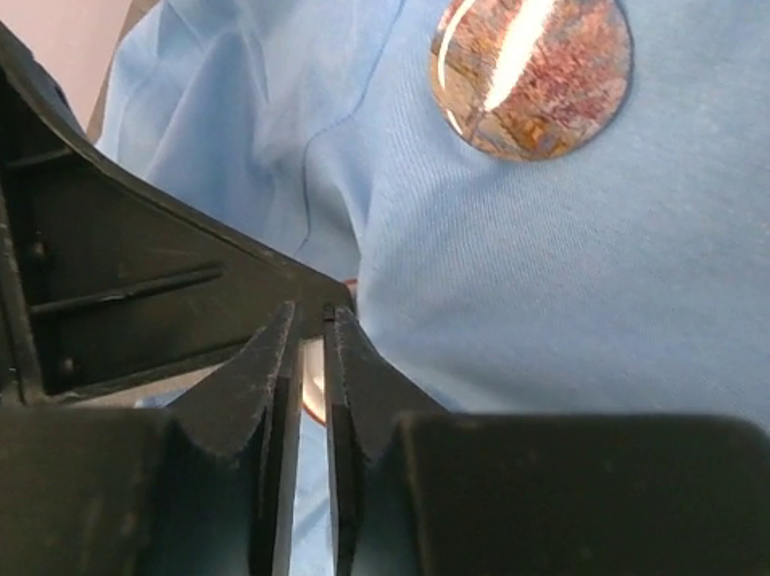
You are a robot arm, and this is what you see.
Input: Gripper needs to line up with the brooch at (529, 60). Right or left?
Output: Right.
Input: Is it true that advancing the gripper 80 millimeters would make its fingertips overshoot the brooch at (529, 60)? Return a boolean.
Output: True
